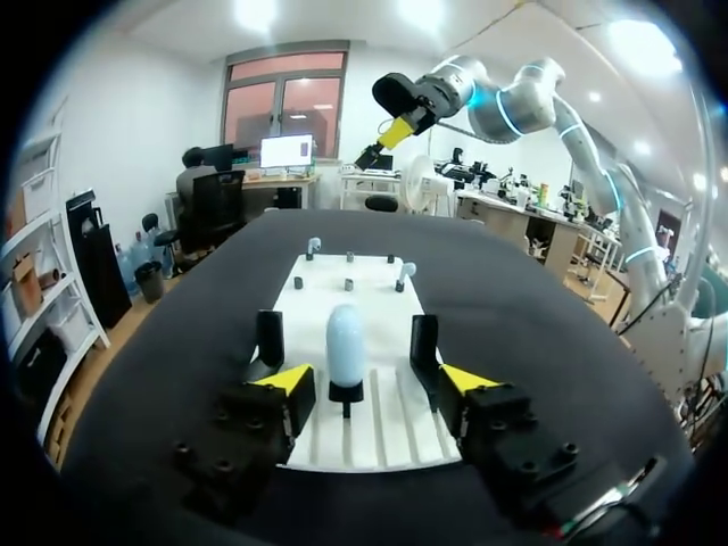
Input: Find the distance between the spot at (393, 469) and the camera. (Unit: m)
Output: about 0.10 m
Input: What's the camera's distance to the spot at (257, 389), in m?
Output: about 0.07 m
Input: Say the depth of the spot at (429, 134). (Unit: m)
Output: about 2.29 m
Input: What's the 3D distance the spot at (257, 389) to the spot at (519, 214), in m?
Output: about 1.73 m
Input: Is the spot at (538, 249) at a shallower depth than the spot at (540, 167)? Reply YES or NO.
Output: YES
